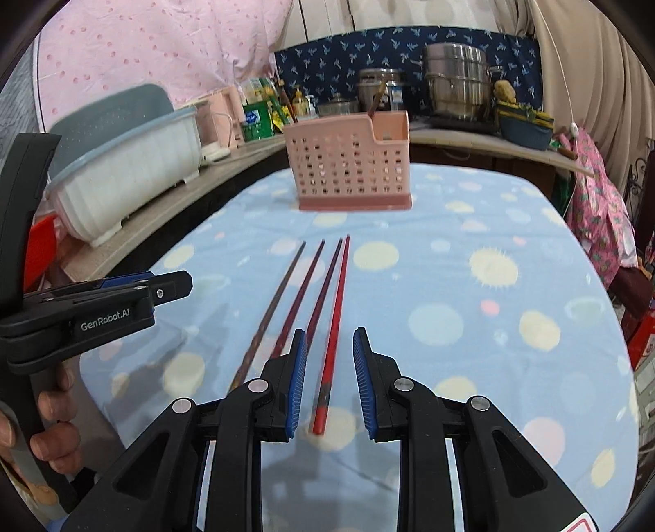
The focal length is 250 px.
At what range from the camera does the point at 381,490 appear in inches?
4.35

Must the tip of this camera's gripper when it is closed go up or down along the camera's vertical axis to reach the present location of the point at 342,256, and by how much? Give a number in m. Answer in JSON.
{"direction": "up", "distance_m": 0.058}

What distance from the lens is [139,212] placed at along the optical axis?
0.442 metres

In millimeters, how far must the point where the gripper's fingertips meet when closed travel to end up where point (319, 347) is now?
81

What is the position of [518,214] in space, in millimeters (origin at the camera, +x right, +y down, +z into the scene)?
(303, -97, 314)

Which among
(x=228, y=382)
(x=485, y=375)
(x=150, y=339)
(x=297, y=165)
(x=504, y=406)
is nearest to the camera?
(x=504, y=406)

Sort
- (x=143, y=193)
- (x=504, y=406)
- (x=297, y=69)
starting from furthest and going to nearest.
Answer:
(x=297, y=69), (x=143, y=193), (x=504, y=406)

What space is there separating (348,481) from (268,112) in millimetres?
1091

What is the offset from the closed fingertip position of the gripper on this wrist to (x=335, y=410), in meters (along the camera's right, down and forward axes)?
(0.004, 0.059, 0.032)

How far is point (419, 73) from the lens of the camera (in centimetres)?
90.2

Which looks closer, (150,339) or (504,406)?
(504,406)

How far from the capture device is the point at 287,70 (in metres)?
1.093

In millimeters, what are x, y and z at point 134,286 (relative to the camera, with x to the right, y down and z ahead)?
(-90, 5, 92)

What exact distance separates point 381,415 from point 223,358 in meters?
0.185

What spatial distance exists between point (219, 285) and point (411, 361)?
0.235 meters

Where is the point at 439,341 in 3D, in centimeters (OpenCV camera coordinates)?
(9.0, 5.4, 18.8)

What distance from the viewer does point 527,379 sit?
0.139 meters

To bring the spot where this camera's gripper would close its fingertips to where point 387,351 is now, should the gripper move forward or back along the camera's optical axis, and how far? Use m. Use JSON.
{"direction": "forward", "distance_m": 0.063}

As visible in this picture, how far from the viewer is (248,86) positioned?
99.2 cm

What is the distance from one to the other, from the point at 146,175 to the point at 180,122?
0.147m

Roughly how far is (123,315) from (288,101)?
1303 millimetres

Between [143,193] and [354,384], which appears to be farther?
[143,193]

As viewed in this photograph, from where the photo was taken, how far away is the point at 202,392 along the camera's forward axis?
0.601ft

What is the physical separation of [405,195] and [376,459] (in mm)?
341

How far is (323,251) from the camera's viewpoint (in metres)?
0.312

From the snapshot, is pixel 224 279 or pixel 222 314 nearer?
pixel 222 314

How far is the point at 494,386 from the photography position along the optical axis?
0.146 m
